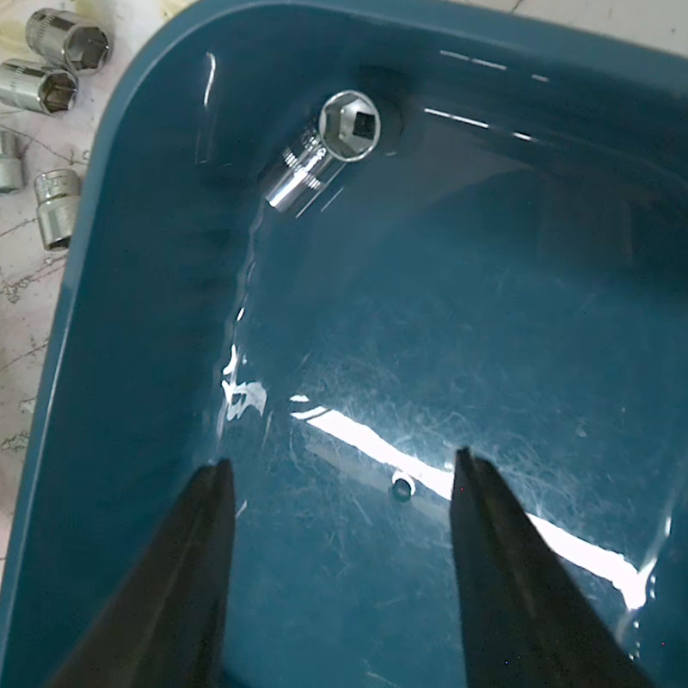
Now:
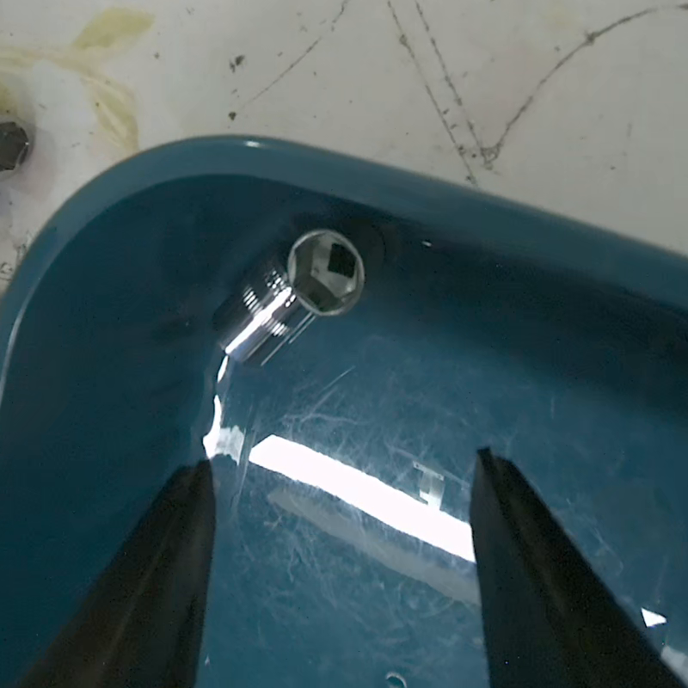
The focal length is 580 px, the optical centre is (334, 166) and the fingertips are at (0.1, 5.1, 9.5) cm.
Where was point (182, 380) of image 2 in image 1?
[232, 234]
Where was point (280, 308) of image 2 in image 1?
[316, 165]
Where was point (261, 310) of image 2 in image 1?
[299, 167]
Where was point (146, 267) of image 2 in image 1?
[205, 117]
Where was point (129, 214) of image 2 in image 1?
[194, 56]
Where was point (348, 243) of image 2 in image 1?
[370, 109]
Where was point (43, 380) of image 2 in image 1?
[123, 214]
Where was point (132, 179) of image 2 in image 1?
[198, 16]
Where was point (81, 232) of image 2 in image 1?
[155, 67]
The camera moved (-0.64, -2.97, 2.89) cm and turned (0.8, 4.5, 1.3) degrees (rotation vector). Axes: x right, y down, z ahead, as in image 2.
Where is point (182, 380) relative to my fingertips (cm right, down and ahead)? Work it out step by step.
Match in image 1: (232, 234)
Lens distortion: small
With the camera's turn undone = (232, 234) rotated by (-0.8, -4.5, -1.3) degrees = (186, 246)
Shift in y = 246 − 380 = -134 px
Pixels from centre = 246 − 166 = 80 px
Depth = (focal length × move down − pixels from centre × move ahead) ÷ shift = (580 × (-2.97) − 80 × 2.89) ÷ (-134) = (-1722.6 − 231.2) ÷ (-134) = -1953.8 ÷ (-134) = 14.6 cm
Right of the camera ≈ -3.8 cm
Down from the camera ≈ 5.0 cm
Offset = (right, down, depth) − fingertips = (-3.8, 5.0, 14.6) − (0.1, 5.1, 9.5) = (-3.9, -0.1, 5.1) cm
Between the fingers? no
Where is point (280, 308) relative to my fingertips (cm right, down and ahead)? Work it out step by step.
Match in image 1: (316, 165)
Lens distortion: small
With the camera's turn undone = (316, 165) rotated by (-0.8, -4.5, -1.3) degrees = (270, 174)
Shift in y = 174 − 308 = -134 px
Pixels from centre = 174 − 166 = 8 px
Depth = (focal length × move down − pixels from centre × move ahead) ÷ shift = (580 × (-2.97) − 8 × 2.89) ÷ (-134) = (-1722.6 − 23.12) ÷ (-134) = -1745.72 ÷ (-134) = 13.0 cm
Right of the camera ≈ -1.2 cm
Down from the camera ≈ 3.0 cm
Offset = (right, down, depth) − fingertips = (-1.2, 3.0, 13.0) − (0.1, 5.1, 9.5) = (-1.3, -2.1, 3.5) cm
Between the fingers? no
